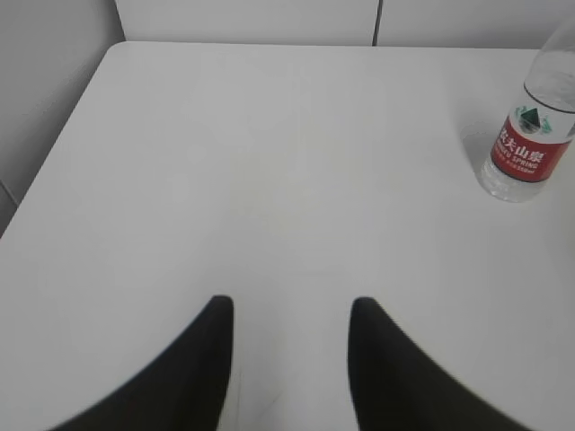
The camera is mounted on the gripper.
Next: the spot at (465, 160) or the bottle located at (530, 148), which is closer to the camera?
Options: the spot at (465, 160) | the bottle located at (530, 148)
the bottle located at (530, 148)

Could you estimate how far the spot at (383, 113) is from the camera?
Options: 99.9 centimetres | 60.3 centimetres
60.3 centimetres

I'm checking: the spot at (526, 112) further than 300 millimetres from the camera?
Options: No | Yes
Yes

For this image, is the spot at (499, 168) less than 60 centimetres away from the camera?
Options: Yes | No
Yes

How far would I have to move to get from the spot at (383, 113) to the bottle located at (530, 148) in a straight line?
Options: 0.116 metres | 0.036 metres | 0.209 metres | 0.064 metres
0.209 metres

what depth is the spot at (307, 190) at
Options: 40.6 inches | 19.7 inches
19.7 inches

